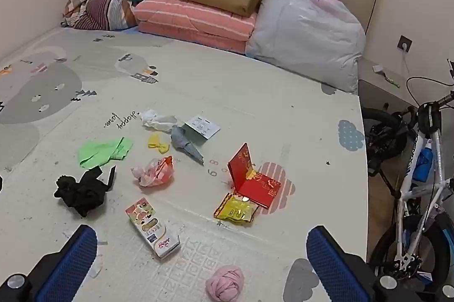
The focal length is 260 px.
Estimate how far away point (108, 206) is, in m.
0.540
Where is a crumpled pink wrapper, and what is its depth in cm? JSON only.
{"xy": [154, 173], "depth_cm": 55.2}
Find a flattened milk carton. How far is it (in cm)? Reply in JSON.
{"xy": [153, 233], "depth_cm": 46.7}
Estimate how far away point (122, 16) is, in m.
1.182
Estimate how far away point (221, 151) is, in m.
0.673
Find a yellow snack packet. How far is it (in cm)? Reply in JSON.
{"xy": [236, 208], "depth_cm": 53.1}
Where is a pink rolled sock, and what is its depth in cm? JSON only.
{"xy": [225, 283], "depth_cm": 40.2}
